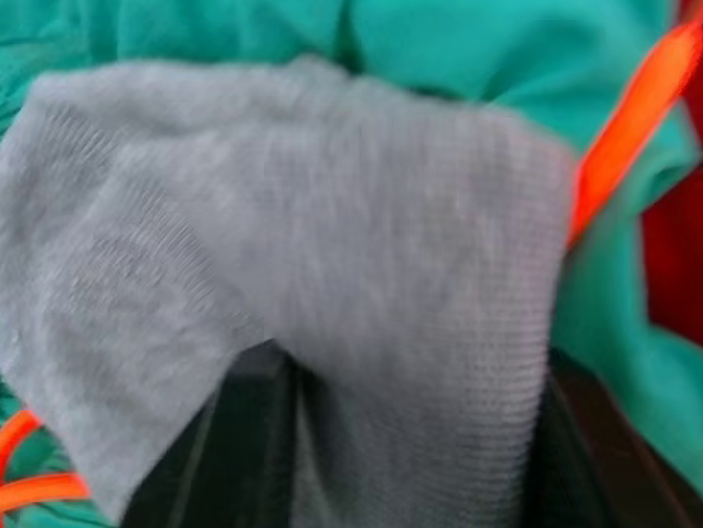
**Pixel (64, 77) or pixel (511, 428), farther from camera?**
pixel (64, 77)

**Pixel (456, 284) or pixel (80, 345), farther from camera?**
pixel (80, 345)

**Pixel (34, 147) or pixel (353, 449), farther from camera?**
pixel (34, 147)

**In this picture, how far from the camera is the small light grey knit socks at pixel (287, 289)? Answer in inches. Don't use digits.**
three inches

